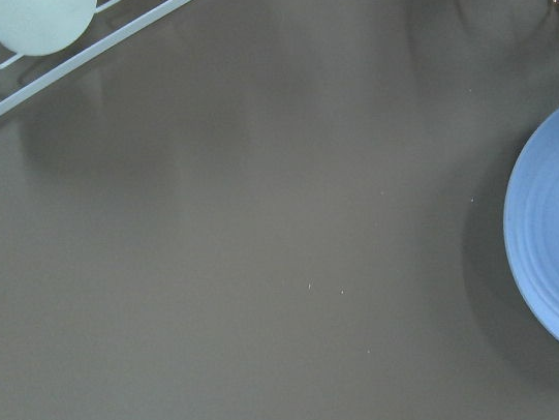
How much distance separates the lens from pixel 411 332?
1.262 feet

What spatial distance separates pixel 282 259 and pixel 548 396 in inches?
9.57

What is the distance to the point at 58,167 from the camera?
15.30 inches

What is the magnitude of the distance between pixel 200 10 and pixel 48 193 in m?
0.19

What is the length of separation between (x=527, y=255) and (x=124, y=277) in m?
0.32

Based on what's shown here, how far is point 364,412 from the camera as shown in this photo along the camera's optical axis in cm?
38.1

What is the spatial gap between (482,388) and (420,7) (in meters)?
0.32

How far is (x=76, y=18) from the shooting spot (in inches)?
11.73

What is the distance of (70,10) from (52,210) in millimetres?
164

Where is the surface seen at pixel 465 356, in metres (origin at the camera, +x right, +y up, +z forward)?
(0.151, -0.118, 0.384)

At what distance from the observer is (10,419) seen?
1.240 ft

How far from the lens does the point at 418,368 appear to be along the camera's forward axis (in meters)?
0.38

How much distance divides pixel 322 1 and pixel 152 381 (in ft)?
1.11

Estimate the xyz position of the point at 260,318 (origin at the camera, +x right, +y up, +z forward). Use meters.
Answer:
(-0.015, -0.087, 0.384)

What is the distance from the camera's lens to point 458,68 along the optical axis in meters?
0.40

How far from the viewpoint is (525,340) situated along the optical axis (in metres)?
0.39

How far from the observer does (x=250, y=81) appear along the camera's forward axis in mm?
394

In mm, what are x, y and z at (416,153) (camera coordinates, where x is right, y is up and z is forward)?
(113, 46, 392)
